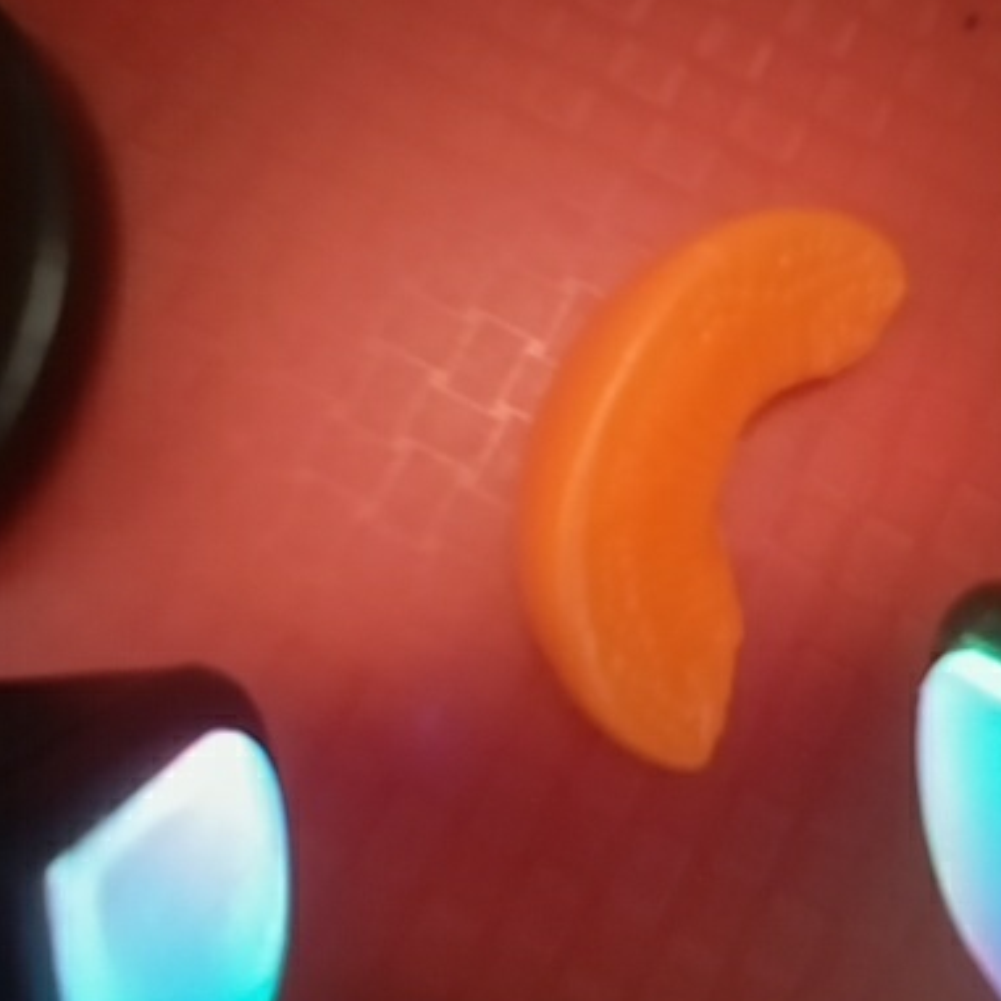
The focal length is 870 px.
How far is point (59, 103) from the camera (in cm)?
10.1
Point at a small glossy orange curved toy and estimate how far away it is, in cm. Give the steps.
Pixel: (776, 300)
Edges: (576, 703), (780, 211)
Apparent size = √((780 - 576)² + (703 - 211)²) = 533 px
Actual size ≈ 5.4 cm
Depth = focal length · actual size / apparent size = 870 · 5.4 / 533 = 8.8 cm
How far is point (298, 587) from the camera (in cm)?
9.3
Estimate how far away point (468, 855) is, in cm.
9.0
